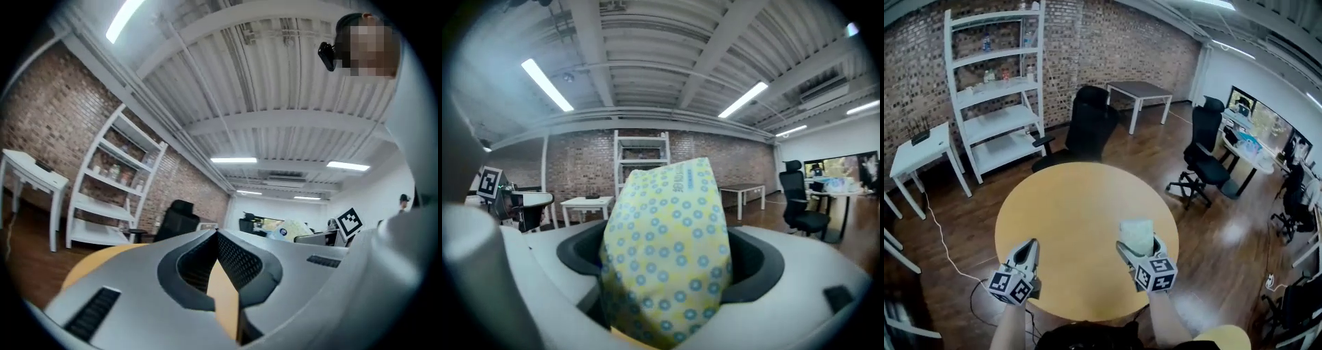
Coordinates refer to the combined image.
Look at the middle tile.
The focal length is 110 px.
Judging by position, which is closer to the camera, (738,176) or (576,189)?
(576,189)

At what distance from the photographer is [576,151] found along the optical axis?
216.7 cm

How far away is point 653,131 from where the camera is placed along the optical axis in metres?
2.532

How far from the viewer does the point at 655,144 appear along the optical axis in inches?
86.62

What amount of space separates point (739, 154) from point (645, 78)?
343.3 cm

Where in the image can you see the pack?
[667, 254]

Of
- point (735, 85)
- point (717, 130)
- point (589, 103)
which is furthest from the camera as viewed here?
point (717, 130)

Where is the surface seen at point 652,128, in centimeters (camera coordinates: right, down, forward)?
(-21.3, -115.1, 250.2)

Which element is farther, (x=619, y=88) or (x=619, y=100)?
(x=619, y=100)

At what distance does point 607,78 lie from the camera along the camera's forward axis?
4.131ft

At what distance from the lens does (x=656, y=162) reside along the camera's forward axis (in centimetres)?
217.8

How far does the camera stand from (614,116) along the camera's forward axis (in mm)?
2192

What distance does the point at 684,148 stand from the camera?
2661mm

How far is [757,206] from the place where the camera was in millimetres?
2446

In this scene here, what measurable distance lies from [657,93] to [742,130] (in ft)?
10.126

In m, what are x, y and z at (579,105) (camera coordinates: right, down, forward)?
(-2.001, -1.677, 1.939)

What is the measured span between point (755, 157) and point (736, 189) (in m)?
2.296

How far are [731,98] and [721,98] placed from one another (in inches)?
9.86
